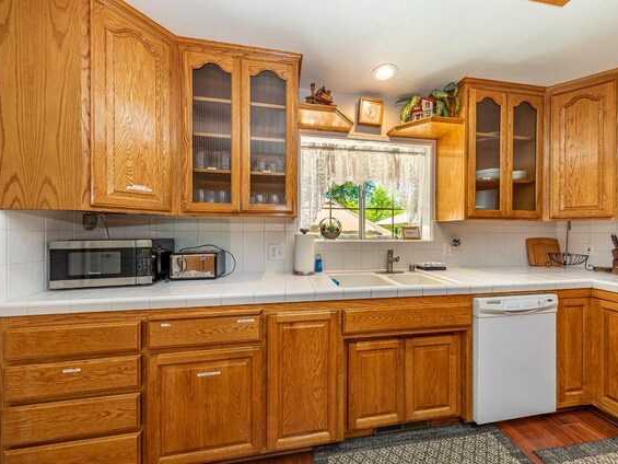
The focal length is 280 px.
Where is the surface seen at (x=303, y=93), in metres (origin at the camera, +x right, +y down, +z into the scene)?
(-0.04, -1.07, 2.14)

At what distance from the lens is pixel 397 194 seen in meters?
2.37

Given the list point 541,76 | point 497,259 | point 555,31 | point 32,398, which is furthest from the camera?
point 497,259

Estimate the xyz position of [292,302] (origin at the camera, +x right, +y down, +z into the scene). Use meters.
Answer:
(-0.08, 0.37, 1.48)

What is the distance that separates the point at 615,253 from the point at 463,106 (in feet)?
5.09

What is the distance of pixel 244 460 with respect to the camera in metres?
1.48

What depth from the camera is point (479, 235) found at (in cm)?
237

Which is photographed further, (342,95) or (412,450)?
(342,95)

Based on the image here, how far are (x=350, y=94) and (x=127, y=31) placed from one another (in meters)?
1.48

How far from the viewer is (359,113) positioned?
7.09 ft

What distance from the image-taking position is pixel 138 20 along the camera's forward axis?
56.7 inches

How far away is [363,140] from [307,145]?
0.45 metres

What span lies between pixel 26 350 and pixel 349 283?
175 centimetres

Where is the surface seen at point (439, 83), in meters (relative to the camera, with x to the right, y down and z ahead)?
(0.99, -1.12, 2.07)

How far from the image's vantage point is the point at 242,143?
170 cm

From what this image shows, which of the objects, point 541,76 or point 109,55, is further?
point 541,76

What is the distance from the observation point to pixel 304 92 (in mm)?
2138

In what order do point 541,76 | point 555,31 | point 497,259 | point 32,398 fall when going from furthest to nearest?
point 497,259, point 541,76, point 555,31, point 32,398

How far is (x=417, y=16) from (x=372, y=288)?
4.81 feet

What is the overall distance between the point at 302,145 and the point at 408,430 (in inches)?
81.7

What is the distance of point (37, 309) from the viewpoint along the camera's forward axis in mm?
1264

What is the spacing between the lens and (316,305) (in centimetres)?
151

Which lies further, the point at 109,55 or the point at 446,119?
the point at 446,119
